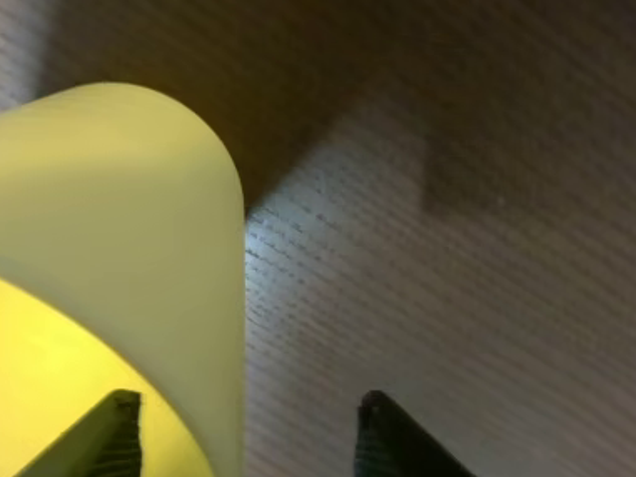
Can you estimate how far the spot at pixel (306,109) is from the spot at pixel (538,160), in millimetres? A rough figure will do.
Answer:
They're about 53 millimetres apart.
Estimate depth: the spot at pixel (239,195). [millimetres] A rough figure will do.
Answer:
It's about 125 millimetres away.
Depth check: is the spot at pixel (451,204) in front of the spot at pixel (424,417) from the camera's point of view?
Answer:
yes
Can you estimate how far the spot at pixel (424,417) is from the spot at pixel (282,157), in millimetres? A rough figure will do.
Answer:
I get 93 millimetres.
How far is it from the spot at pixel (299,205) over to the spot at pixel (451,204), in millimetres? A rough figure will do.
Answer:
roughly 36 millimetres
